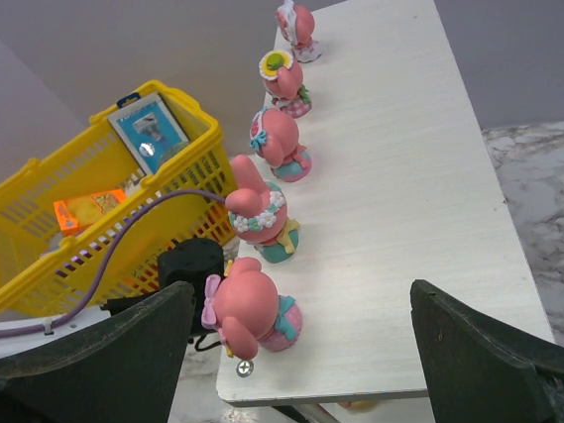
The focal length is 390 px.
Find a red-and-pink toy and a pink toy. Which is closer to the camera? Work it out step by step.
Red-and-pink toy: pixel (275, 134), depth ≈ 30.1 cm
Pink toy: pixel (248, 312), depth ≈ 21.0 cm
Depths: 21.0 < 30.1
Answer: pink toy
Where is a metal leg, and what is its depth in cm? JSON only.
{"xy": [314, 418], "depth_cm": 35.1}
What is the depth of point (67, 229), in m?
0.735
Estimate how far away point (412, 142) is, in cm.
31.9
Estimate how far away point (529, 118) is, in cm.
75.8
